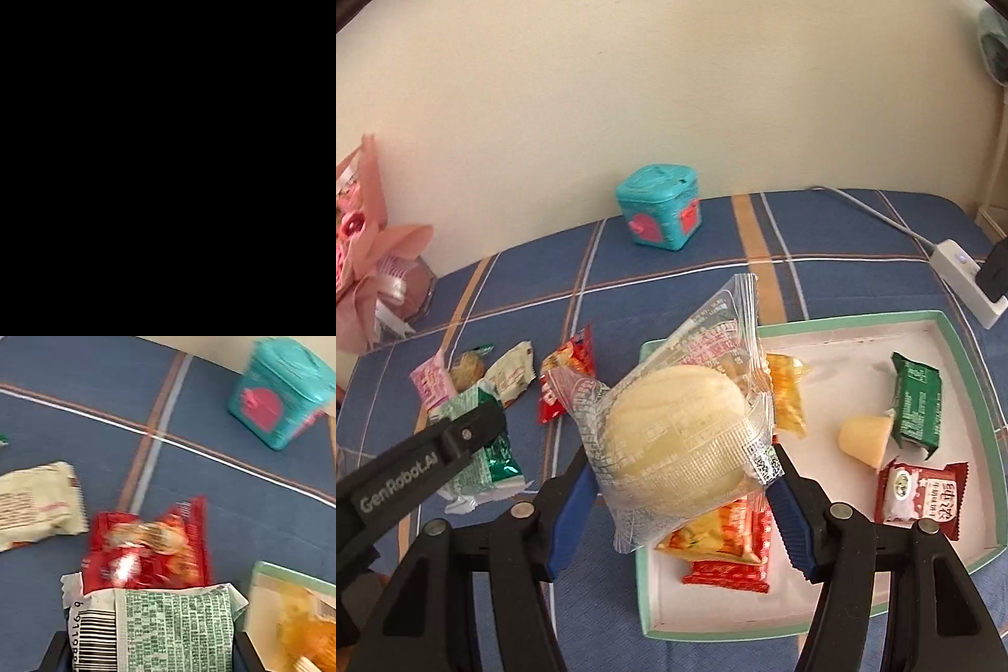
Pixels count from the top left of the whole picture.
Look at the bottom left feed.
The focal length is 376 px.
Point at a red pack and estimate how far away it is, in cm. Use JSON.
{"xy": [150, 548], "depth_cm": 22.0}
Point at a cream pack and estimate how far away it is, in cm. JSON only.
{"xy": [21, 512], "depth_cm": 23.5}
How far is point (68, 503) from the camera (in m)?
0.25
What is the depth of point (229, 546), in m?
0.28
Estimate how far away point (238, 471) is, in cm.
31.6
